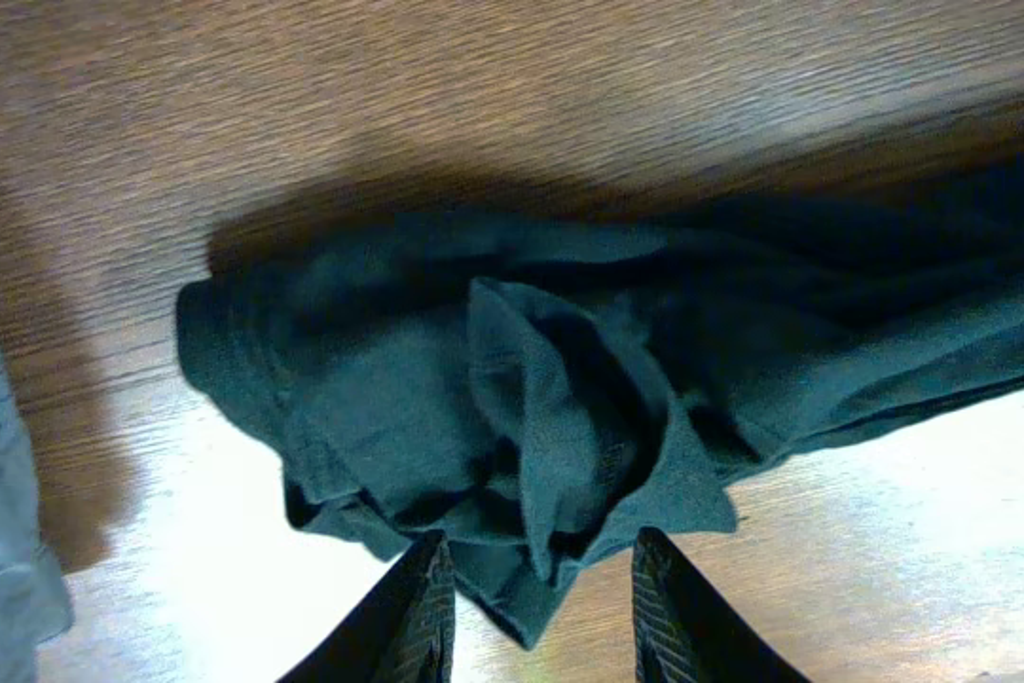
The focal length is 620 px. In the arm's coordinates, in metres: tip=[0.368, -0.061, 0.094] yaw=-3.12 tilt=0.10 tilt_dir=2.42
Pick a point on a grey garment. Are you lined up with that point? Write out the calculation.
Grey garment: pixel (4, 600)
Where the gripper would land: (529, 370)
Gap right in the picture ~ -0.158 m
Gap up in the picture ~ -0.082 m
Picture right, in the arm's axes = (cos(yaw), sin(yaw)) = (cos(-3.12), sin(-3.12)) = (-1.000, -0.022)
Picture up, in the arm's axes = (-sin(yaw), cos(yaw)) = (0.022, -1.000)
Move = gap right * picture right + gap up * picture up = -0.158 * (-1.000, -0.022) + (-0.082) * (0.022, -1.000) = (0.156, 0.085) m
Goal = tip + move = (0.368, -0.061) + (0.156, 0.085) = (0.524, 0.024) m
Distance to move = sqrt(0.156**2 + 0.085**2) = 0.178 m
Lined up (within 0.02 m)? 0.178 >= 0.02, so no
